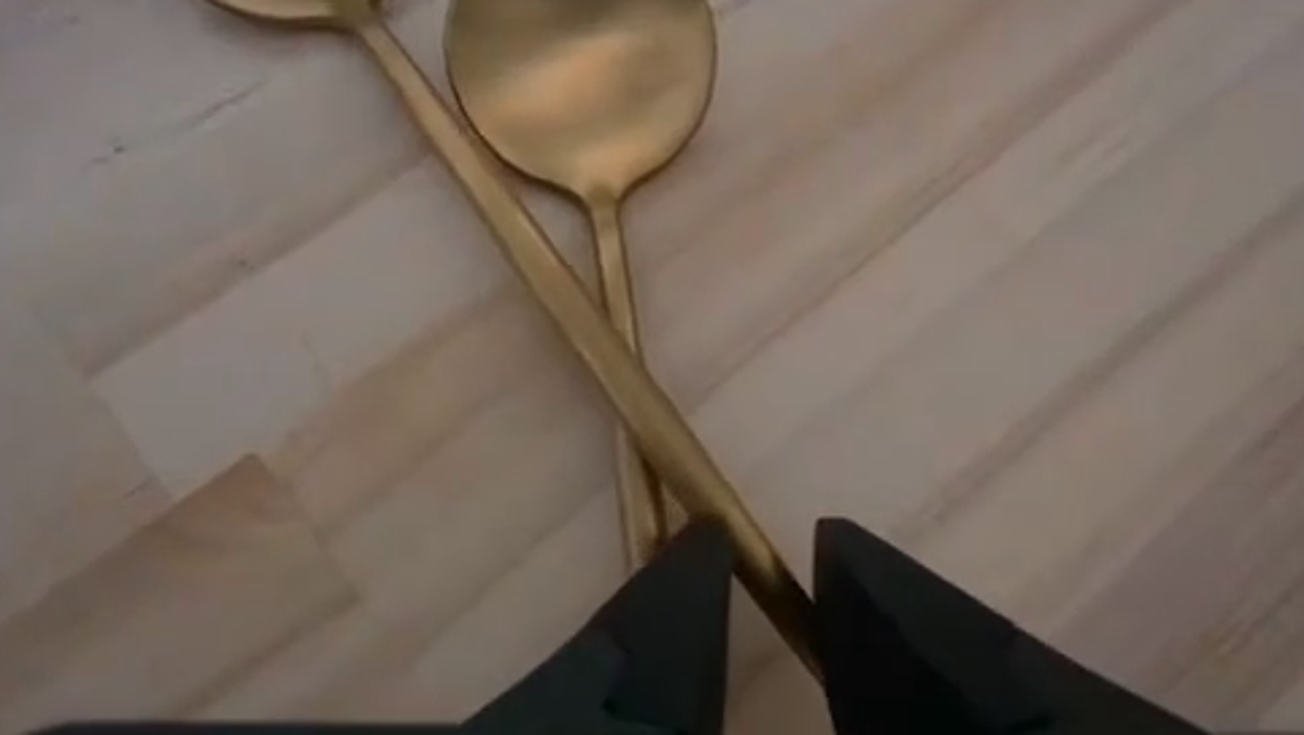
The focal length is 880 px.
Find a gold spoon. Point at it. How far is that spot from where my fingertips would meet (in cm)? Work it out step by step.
Where the fingertips would meet: at (783, 566), depth: about 11.0 cm
Gold spoon: at (579, 36), depth: about 12.7 cm
Forward = object depth - fingertip depth = 12.7 - 11.0 = 1.7 cm
Right of the fingertips: about -2.8 cm
Down from the fingertips: about -7.4 cm
Straight-line distance = sqrt(forward^2 + right^2 + down^2) = sqrt(1.7^2 + (-2.8)^2 + (-7.4)^2) = 8.1 cm
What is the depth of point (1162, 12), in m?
0.14
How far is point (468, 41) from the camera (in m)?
0.12
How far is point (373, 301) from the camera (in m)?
0.12
